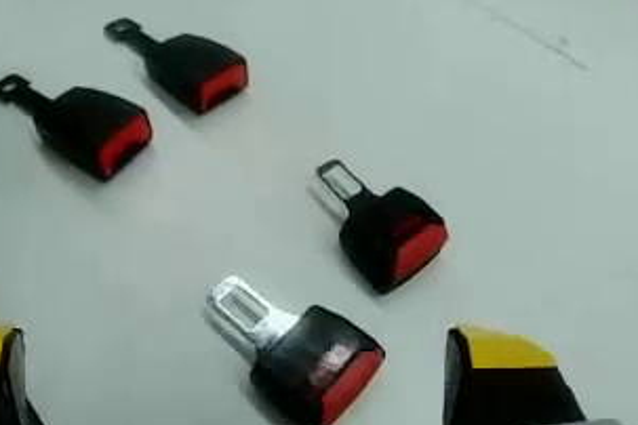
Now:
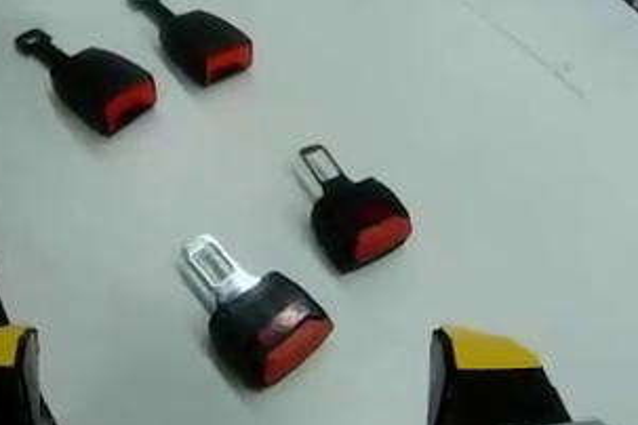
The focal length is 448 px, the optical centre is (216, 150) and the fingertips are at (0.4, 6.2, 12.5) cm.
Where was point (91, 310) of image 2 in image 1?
[121, 373]
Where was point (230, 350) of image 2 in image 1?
[280, 398]
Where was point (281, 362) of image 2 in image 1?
[337, 403]
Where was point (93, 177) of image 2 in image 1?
[98, 228]
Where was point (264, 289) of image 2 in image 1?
[305, 327]
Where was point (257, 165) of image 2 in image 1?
[273, 189]
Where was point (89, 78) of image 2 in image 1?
[77, 122]
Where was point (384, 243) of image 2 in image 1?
[422, 254]
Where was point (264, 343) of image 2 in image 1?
[317, 385]
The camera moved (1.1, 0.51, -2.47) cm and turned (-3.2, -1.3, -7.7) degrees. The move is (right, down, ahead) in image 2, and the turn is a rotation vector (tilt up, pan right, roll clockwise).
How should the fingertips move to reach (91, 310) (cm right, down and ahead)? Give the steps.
In image 1: (121, 373)
Lens distortion: too large to triangulate
Depth by eye ≈ 22.8 cm
Right of the camera ≈ -6.8 cm
Down from the camera ≈ 8.8 cm
Offset = (right, down, depth) - fingertips = (-6.8, 8.8, 22.8) - (0.4, 6.2, 12.5) = (-7.2, 2.6, 10.3) cm
Between the fingers? no
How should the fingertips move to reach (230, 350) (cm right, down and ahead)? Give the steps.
In image 1: (280, 398)
Lens distortion: too large to triangulate
Depth by eye ≈ 20.9 cm
Right of the camera ≈ 0.7 cm
Down from the camera ≈ 10.0 cm
Offset = (right, down, depth) - fingertips = (0.7, 10.0, 20.9) - (0.4, 6.2, 12.5) = (0.3, 3.8, 8.4) cm
Between the fingers? no
